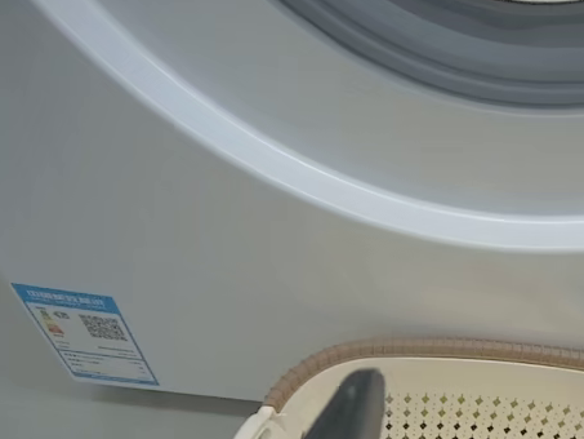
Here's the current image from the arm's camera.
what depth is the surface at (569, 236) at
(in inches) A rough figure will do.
13 inches

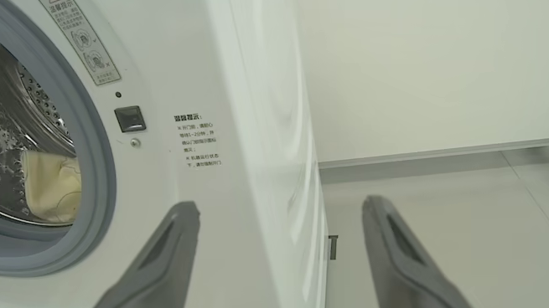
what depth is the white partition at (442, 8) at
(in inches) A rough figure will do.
32 inches

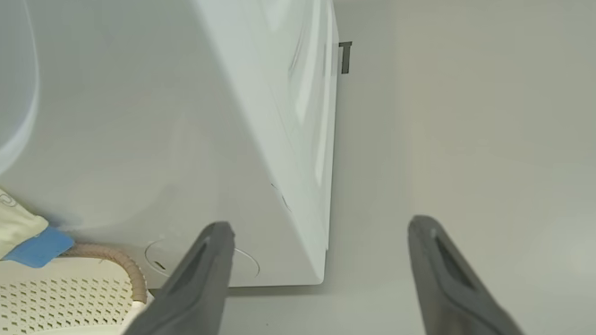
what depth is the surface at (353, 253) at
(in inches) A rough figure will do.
19 inches

